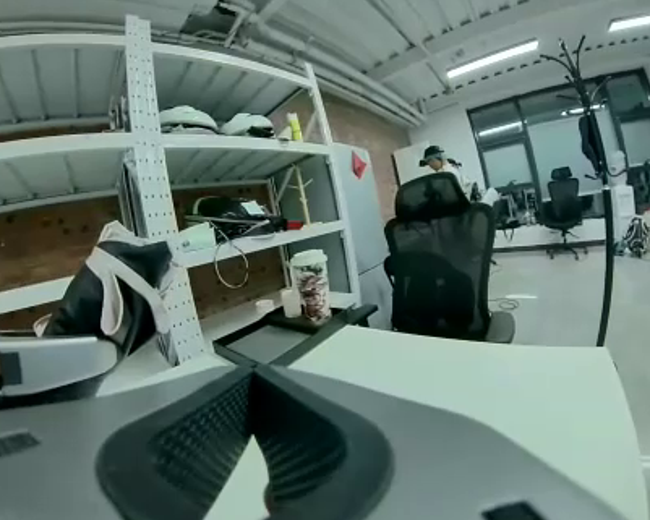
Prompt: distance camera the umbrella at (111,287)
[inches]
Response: ~4.8 inches

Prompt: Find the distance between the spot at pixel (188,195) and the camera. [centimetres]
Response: ~131.9 centimetres

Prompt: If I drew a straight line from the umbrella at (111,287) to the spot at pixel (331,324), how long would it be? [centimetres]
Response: ~54.9 centimetres

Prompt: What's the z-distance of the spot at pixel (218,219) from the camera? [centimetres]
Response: ~95.2 centimetres

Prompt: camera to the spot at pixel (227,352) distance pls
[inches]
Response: ~20.8 inches

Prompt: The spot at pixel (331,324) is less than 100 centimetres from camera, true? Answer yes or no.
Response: Yes

